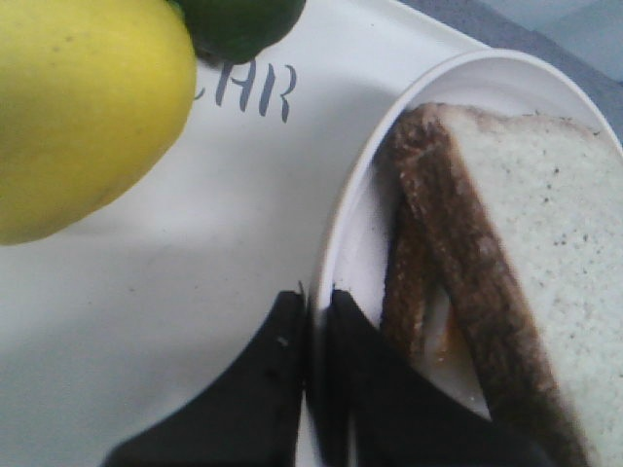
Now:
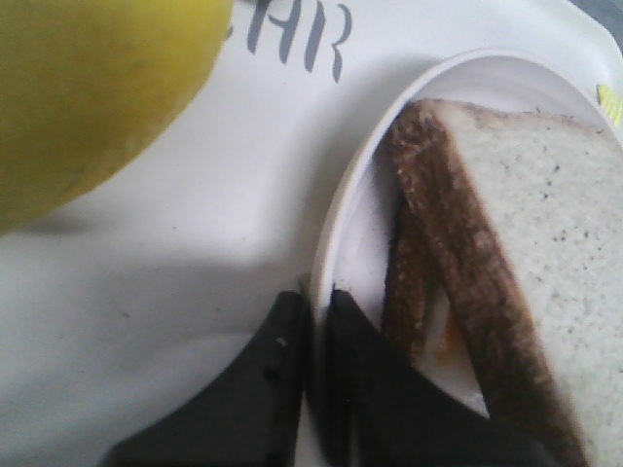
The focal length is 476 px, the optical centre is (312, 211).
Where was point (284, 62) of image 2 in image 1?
[243, 110]
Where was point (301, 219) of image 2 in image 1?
[257, 223]
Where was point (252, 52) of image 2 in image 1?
[219, 104]
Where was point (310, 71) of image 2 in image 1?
[263, 115]
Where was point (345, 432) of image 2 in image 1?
on the gripper
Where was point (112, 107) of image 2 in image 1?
[123, 153]
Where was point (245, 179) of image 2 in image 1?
[214, 195]
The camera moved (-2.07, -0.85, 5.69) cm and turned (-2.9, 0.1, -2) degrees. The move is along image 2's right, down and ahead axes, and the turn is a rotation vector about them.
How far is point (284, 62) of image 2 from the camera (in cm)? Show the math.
Same point in image 1: (243, 110)
Lens distortion: small
Without the rotation = (243, 110) rotated by (2.9, -0.1, 2) degrees = (245, 82)
Parallax in x = 245 - 284 = -39 px
Pixels from centre = 245 - 312 = -67 px
Depth = (focal length × move right - pixels from centre × move ahead) / parallax = (476 × (-2.07) - (-67) × 5.69) / (-39) = (-985.32 - (-381.23)) / (-39) = -604.09 / (-39) = 15.5 cm
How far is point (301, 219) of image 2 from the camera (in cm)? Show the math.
Same point in image 1: (257, 223)
Lens distortion: small
Without the rotation = (257, 223) rotated by (2.9, -0.1, 2) degrees = (256, 197)
Parallax in x = 256 - 301 = -45 px
Pixels from centre = 256 - 312 = -56 px
Depth = (focal length × move right - pixels from centre × move ahead) / parallax = (476 × (-2.07) - (-56) × 5.69) / (-45) = (-985.32 - (-318.64)) / (-45) = -666.68 / (-45) = 14.8 cm
